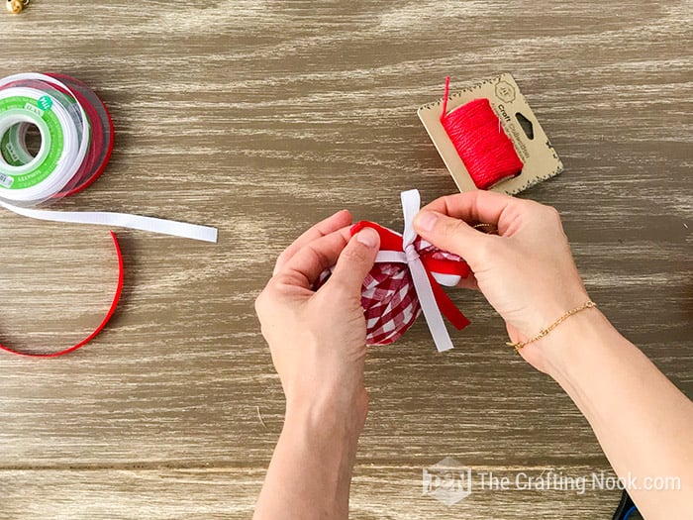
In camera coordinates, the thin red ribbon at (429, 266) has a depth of 46.2 cm.
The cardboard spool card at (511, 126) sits 51.5 cm from the camera.
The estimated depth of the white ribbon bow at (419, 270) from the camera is 45.9 cm.
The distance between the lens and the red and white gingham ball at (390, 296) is 45.4 cm.
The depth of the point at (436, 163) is 52.1 cm.
